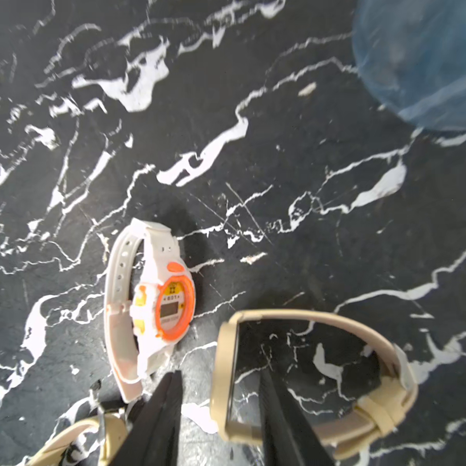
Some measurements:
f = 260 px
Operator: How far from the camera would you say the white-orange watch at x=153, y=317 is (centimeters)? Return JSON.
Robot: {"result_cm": 9.8}
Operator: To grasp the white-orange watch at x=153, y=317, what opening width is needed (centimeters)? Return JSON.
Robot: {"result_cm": 4.1}
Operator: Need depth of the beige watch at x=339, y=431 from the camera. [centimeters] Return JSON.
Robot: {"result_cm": 9.4}
